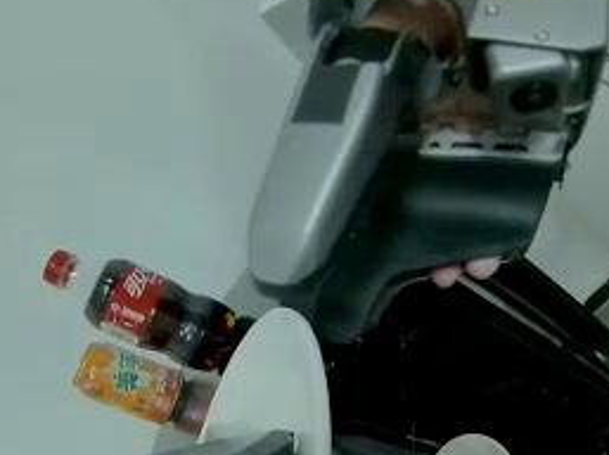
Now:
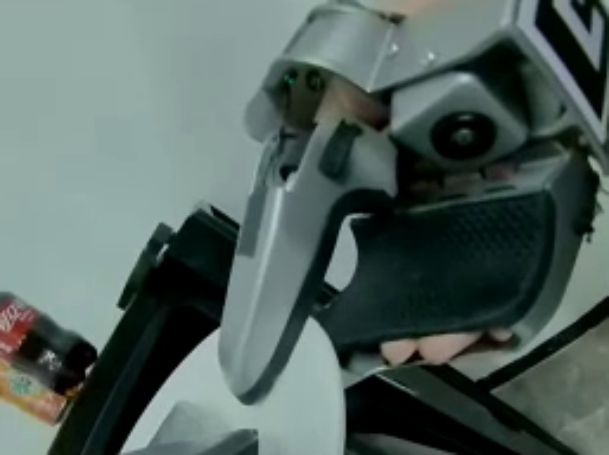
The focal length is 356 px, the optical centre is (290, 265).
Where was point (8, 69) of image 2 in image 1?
[46, 70]
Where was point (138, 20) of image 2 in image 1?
[187, 4]
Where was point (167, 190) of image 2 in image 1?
[226, 177]
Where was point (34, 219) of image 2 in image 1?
[81, 227]
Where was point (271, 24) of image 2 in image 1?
out of view
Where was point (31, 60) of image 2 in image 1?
[72, 57]
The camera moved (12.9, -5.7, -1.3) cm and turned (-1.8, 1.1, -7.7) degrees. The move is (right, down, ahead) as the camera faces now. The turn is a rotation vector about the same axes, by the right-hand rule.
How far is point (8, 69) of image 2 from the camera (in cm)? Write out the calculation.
Match in image 1: (46, 70)
Lens distortion: too large to triangulate
Estimated depth ≈ 51.7 cm
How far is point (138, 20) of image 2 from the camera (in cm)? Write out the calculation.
Match in image 1: (187, 4)
Lens distortion: too large to triangulate
Estimated depth ≈ 48.8 cm
